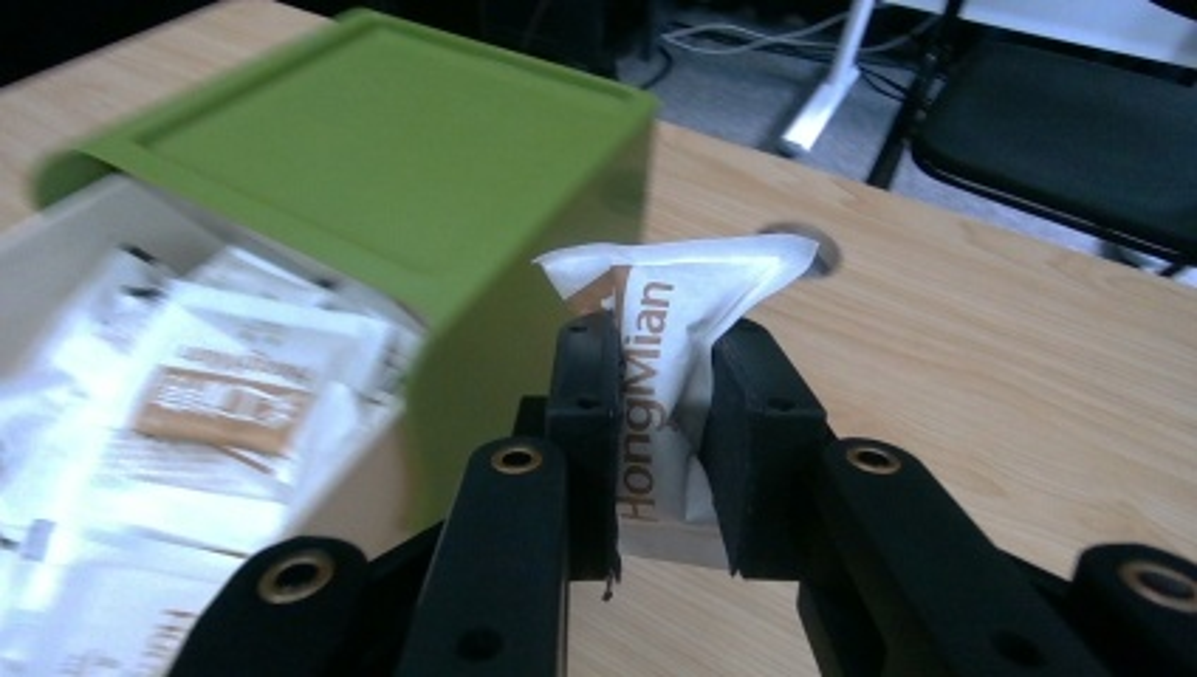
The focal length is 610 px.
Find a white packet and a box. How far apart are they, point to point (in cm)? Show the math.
White packet: pixel (678, 289), depth: about 9.8 cm
Box: pixel (402, 156), depth: about 18.7 cm
Gap across the image: about 8.7 cm
Depth gap = 18.7 - 9.8 = 8.9 cm
Total distance = sqrt(gap across the image^2 + depth gap^2) = sqrt(8.7^2 + 8.9^2) = 12.4 cm
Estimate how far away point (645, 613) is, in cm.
22.2
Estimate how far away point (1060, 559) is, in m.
0.24
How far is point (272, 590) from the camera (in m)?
0.06
